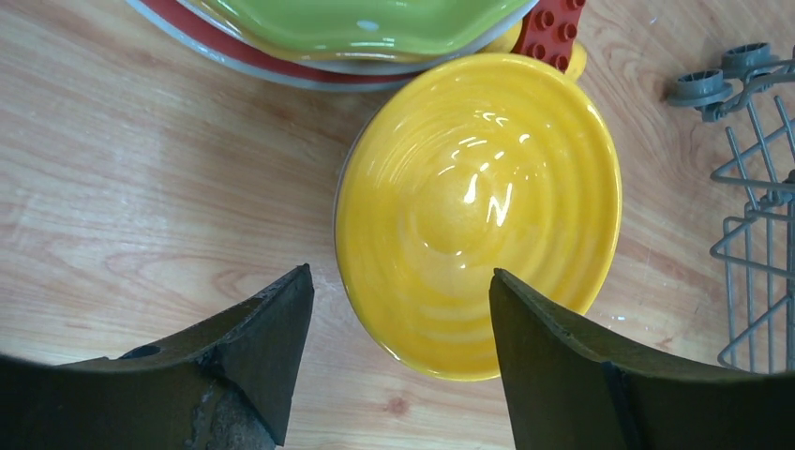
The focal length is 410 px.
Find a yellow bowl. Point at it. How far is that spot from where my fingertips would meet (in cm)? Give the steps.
Where the fingertips would meet: pixel (401, 276), depth ≈ 14.9 cm
Yellow bowl: pixel (481, 182), depth ≈ 17.9 cm
Forward = object depth - fingertip depth = 17.9 - 14.9 = 3.0 cm
Right of the fingertips ≈ 3.5 cm
Down from the fingertips ≈ -3.8 cm
Straight-line distance = sqrt(forward^2 + right^2 + down^2) = sqrt(3.0^2 + 3.5^2 + (-3.8)^2) = 6.0 cm
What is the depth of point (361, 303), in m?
0.14
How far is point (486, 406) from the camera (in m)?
0.28
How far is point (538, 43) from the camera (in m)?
0.20
